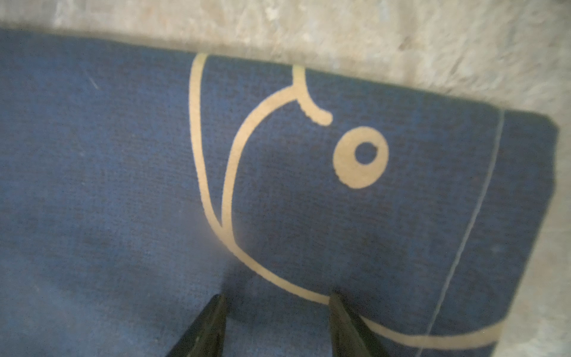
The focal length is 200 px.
As the crow flies, the surface at 151,259 to the surface at 205,96 is eight centimetres.
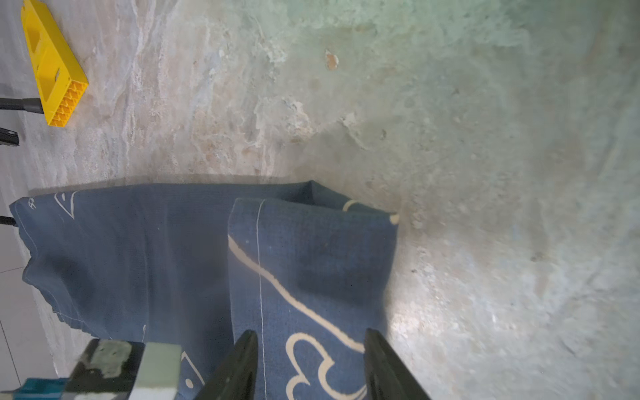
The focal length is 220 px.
As the crow flies, the surface at 154,311 to the surface at 475,346 is thirty-two centimetres.
